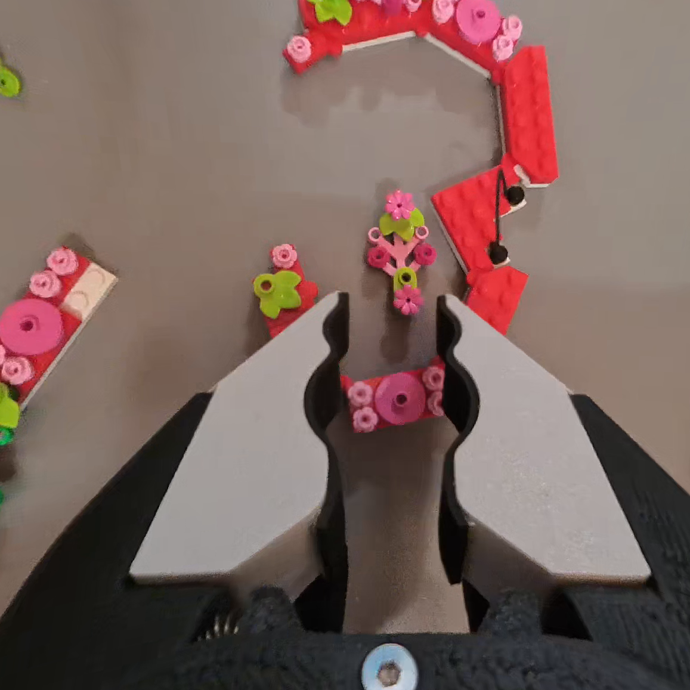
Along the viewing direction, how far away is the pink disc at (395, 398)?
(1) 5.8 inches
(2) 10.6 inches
(1)
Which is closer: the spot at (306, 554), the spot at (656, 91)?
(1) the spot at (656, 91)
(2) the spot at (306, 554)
(2)
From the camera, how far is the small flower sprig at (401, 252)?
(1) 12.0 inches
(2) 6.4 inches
(2)
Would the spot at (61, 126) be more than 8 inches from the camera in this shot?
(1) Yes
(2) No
(2)
